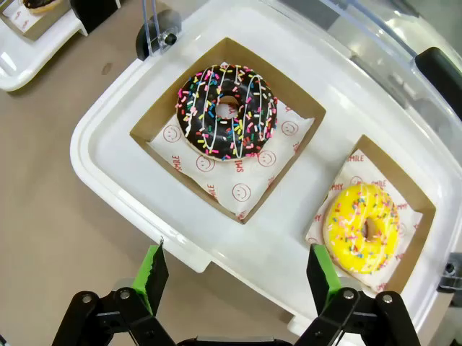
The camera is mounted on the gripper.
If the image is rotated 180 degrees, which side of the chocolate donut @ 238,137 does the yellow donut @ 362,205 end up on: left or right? left
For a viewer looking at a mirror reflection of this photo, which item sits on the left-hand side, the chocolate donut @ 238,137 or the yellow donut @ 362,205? the yellow donut
